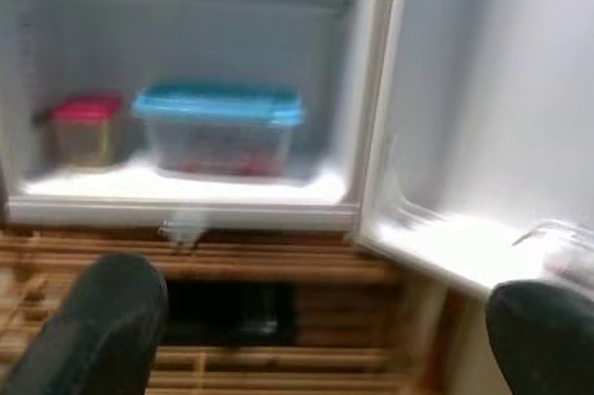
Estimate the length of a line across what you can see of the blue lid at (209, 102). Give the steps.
Actual size ≈ 18.2 cm
Edges: (138, 98), (303, 108)
Size in the image = √((303 - 138)² + (108 - 98)²) = 165 px
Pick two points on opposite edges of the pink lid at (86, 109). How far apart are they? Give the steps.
Actual size ≈ 6.8 cm
Edges: (54, 109), (118, 109)
Size in the image = 118 - 54 = 64 px
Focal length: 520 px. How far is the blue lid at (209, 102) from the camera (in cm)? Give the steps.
Distance = focal length × actual size / size in the image = 520 × 18.2 / 165 = 57.4 cm
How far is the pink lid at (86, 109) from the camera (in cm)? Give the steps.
Distance = focal length × actual size / size in the image = 520 × 6.8 / 64 = 55.2 cm
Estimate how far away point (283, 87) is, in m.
0.649
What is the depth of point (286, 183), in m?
0.597
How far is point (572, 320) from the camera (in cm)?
7.7
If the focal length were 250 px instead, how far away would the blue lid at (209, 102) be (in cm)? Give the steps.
Distance = focal length × actual size / size in the image = 250 × 18.2 / 165 = 27.6 cm
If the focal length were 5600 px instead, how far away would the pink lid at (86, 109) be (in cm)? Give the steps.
Distance = focal length × actual size / size in the image = 5600 × 6.8 / 64 = 595.0 cm
